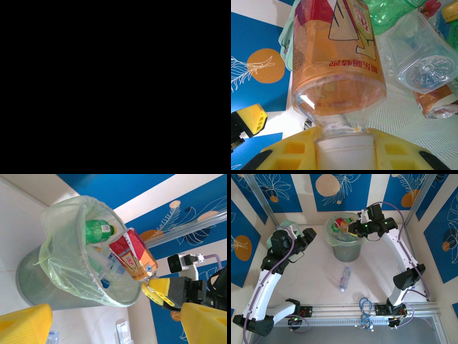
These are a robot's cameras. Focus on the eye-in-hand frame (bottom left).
Q: Estimate how much forward motion is left before the fingertips draw even with the green plastic bottle seen at (97, 231). I need it in cm.
A: roughly 26.0 centimeters
Q: Estimate how much forward motion is left before the fingertips draw even with the thin plastic liner seen at (60, 237). I need it in cm.
A: roughly 17.0 centimeters
Q: In the photo, does the green plastic bottle seen at (97, 231) appear to the left of the hand?
A: yes
